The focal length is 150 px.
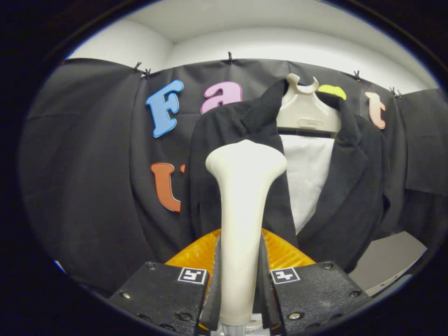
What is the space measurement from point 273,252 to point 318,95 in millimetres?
314

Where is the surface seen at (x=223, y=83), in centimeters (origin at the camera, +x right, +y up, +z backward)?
(-1.7, 50.9, -67.1)

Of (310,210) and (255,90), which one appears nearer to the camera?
(310,210)

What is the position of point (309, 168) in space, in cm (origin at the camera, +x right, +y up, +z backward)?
(13.0, -0.1, -20.3)

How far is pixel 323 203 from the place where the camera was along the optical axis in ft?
0.598

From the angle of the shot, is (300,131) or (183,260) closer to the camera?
(183,260)

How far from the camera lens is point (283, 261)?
0.076 m

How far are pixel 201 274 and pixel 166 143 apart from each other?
0.749m

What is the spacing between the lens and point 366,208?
0.553ft

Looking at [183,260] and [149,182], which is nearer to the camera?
[183,260]

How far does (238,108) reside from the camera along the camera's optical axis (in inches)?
9.64

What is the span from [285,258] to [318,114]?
257 millimetres

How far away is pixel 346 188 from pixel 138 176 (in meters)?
0.857

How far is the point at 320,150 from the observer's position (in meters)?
0.198

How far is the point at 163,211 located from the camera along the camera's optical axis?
75.7 centimetres

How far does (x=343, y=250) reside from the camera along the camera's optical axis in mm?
169

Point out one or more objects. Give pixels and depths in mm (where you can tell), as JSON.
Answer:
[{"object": "pale hanger", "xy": [306, 109]}, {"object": "black jacket", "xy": [351, 186], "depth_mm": 173}, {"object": "black cloth wall", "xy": [94, 186]}, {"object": "white shirt panel", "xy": [311, 172], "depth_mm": 202}, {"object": "garment steamer", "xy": [243, 205], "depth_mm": 117}]

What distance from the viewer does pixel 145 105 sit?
74.1 cm
